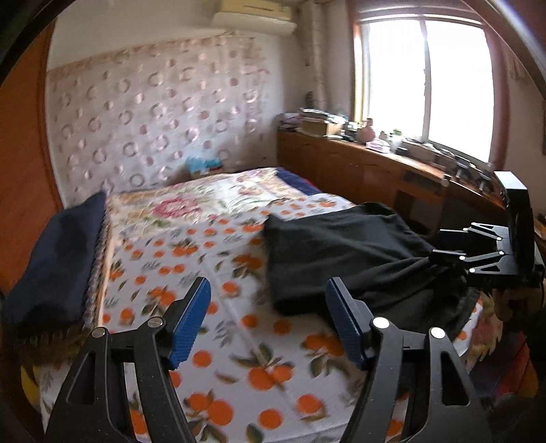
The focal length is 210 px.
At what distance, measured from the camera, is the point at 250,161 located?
2.127 metres

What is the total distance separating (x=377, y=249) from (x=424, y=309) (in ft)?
0.439

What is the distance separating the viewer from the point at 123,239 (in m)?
0.785

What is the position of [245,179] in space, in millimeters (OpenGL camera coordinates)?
(-143, 342, -1367)

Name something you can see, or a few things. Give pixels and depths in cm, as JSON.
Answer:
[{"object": "long wooden cabinet", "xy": [358, 170], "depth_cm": 142.1}, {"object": "garment", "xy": [341, 252], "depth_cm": 31.2}, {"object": "bare sheet", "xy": [218, 341], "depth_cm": 20.4}]

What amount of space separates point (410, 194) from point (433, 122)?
704 mm

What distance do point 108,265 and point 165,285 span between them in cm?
10.9

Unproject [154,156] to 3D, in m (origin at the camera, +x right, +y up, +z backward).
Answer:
(-1.020, 0.674, -1.643)

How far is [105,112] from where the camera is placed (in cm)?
118.8

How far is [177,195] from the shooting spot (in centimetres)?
118.2

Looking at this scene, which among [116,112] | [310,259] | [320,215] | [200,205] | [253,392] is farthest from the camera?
[116,112]

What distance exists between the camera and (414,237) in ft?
1.115

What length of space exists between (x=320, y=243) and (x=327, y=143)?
151.6 centimetres

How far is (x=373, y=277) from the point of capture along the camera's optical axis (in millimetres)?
246

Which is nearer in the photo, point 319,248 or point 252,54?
point 319,248

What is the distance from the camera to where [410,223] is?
140.3 centimetres

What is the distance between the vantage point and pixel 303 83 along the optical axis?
192.2 centimetres

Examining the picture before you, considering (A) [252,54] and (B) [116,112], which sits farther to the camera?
(A) [252,54]
